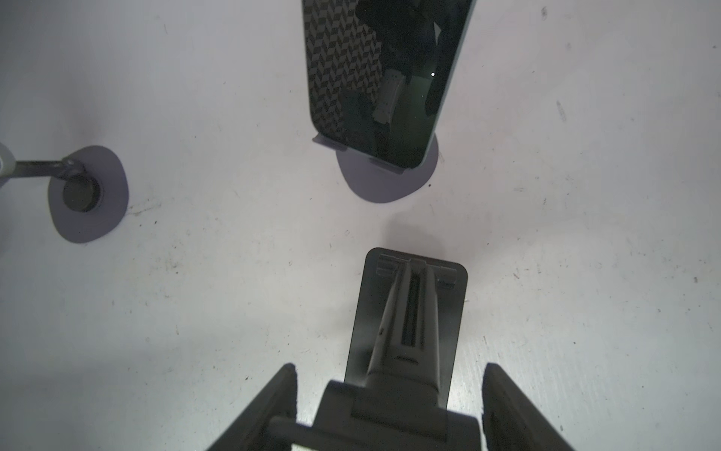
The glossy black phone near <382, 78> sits 11.6 centimeters from the camera.
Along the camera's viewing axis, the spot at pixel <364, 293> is 16.4 centimeters out.
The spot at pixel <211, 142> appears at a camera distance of 22.7 centimeters.
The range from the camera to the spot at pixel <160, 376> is 22.1 centimeters.
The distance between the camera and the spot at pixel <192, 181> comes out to 22.7 centimeters.
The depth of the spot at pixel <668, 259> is 18.3 centimeters.
